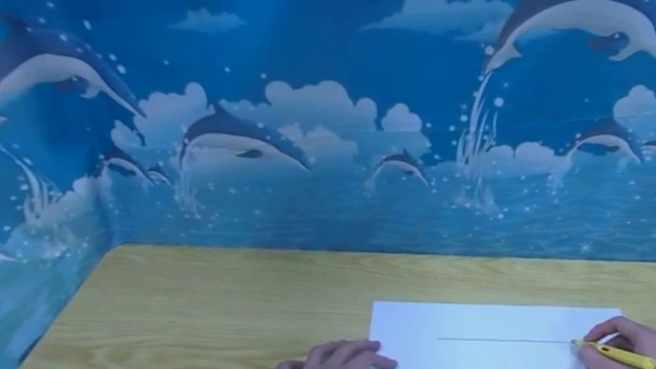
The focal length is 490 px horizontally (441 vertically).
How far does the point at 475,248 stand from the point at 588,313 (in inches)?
6.43

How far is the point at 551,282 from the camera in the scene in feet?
1.95

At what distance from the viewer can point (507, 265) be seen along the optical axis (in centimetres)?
63.0

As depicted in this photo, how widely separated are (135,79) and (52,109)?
0.356ft

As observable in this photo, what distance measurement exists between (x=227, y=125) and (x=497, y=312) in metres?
0.40

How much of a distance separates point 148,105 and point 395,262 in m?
0.37

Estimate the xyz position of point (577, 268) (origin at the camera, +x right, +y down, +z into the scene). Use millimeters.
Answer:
(326, 121, 610)

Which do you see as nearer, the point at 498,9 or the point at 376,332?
the point at 498,9

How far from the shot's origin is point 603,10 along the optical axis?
0.43m

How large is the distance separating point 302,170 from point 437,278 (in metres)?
0.23

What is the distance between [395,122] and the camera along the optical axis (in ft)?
1.79

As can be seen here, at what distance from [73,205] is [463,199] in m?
0.47

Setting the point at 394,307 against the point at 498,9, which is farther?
the point at 394,307

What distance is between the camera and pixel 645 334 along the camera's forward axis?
0.42m

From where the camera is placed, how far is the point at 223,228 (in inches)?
27.61

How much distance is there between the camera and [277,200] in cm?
65.1

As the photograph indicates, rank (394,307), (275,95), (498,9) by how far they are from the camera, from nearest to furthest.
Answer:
(498,9), (275,95), (394,307)

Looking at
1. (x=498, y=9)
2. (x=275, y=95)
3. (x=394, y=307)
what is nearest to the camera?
(x=498, y=9)

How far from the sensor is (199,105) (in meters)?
0.57

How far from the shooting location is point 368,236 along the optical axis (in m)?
0.66

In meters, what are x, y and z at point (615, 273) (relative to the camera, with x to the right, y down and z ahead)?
(0.369, 0.125, 0.594)

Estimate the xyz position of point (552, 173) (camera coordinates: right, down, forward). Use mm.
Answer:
(257, -15, 545)
